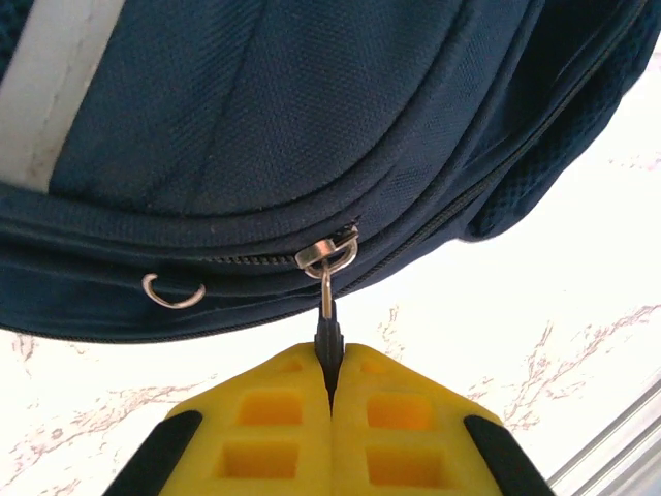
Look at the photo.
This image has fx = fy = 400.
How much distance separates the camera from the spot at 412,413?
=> 7.0 cm.
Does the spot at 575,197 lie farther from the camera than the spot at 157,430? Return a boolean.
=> True
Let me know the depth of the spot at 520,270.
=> 21.6 cm.
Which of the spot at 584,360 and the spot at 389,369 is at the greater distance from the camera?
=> The spot at 584,360.
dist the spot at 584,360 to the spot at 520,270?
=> 8.5 cm.
